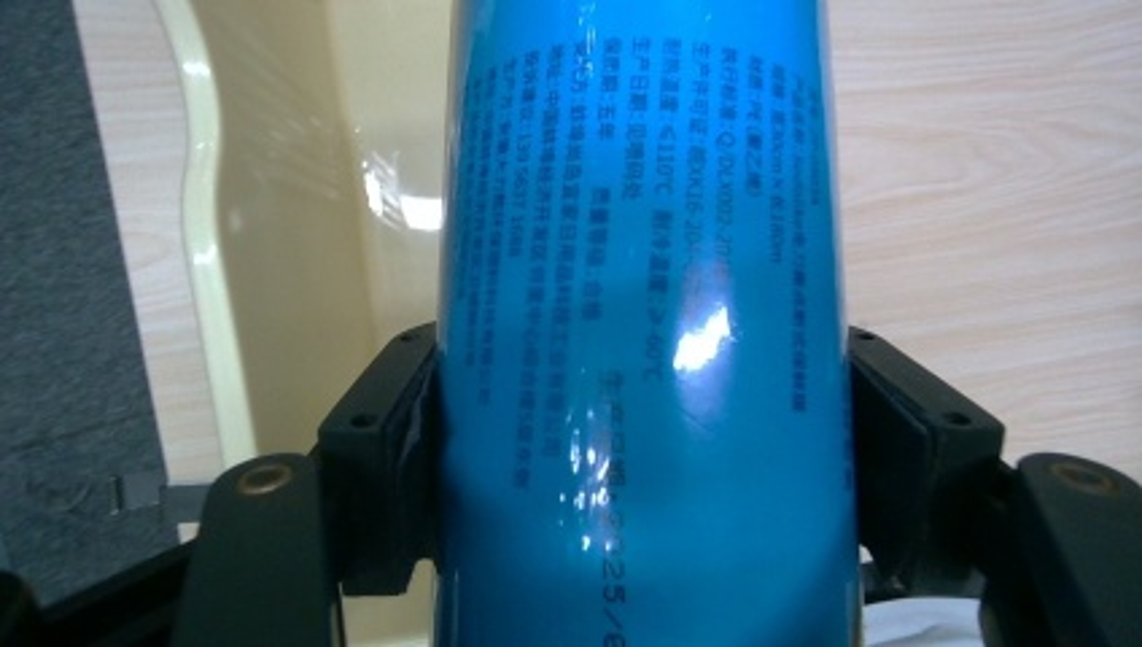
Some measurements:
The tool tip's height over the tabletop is 0.214 meters.
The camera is 0.325 meters above the tabletop.
